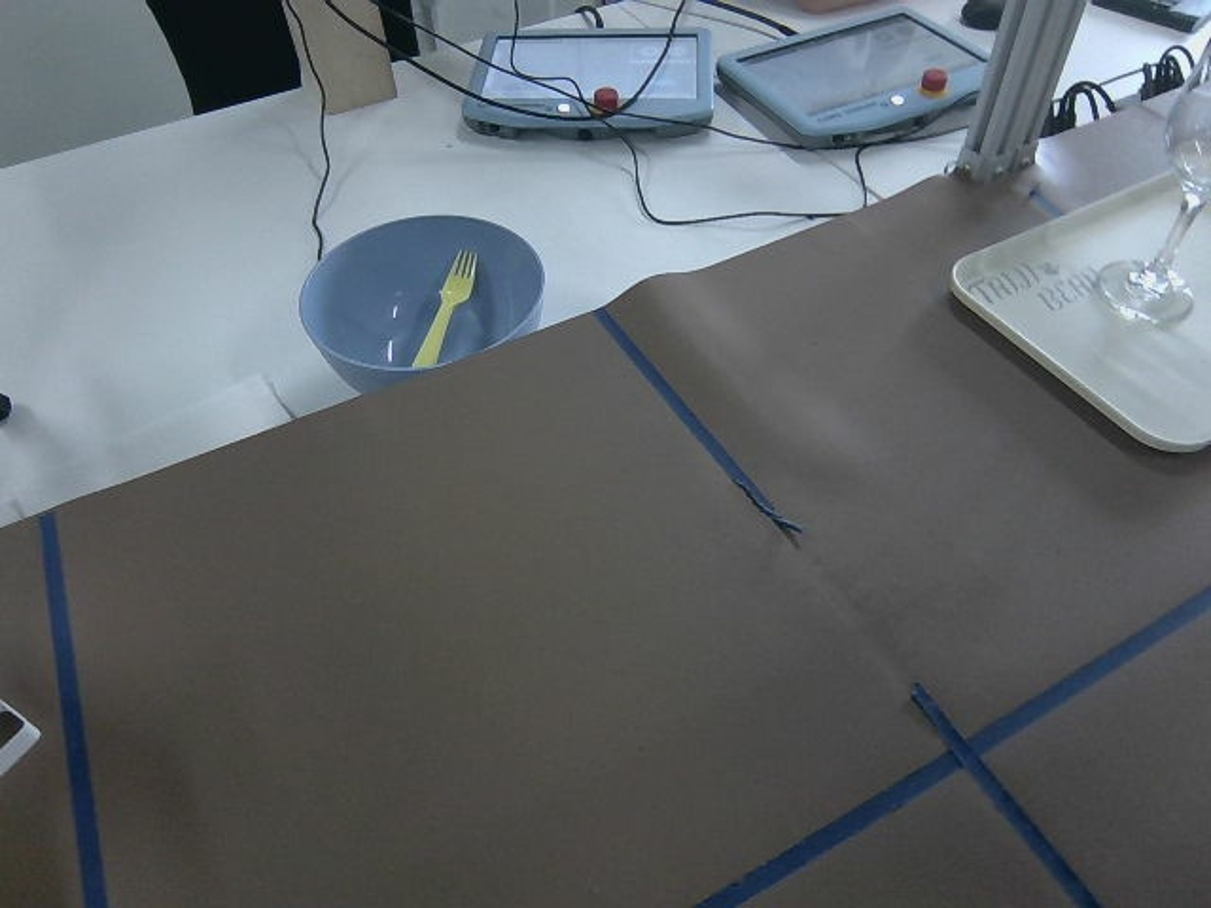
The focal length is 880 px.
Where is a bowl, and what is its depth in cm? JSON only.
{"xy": [368, 301], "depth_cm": 74.3}
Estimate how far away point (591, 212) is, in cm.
91.8
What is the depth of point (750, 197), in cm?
93.3
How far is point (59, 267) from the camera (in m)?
0.875
